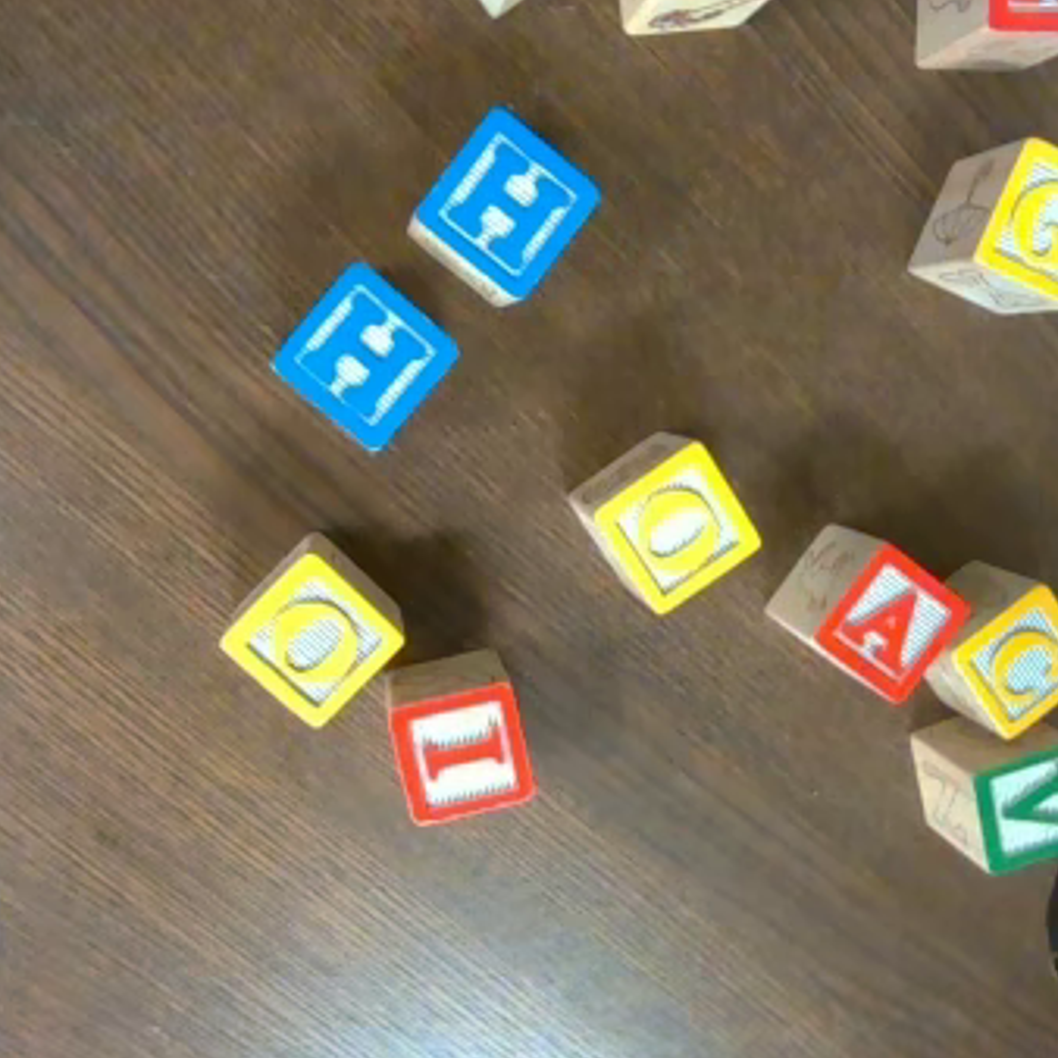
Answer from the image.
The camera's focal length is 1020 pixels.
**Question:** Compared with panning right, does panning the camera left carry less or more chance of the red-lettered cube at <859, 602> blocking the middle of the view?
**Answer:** Less

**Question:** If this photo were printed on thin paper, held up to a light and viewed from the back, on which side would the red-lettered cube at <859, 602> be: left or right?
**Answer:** Left

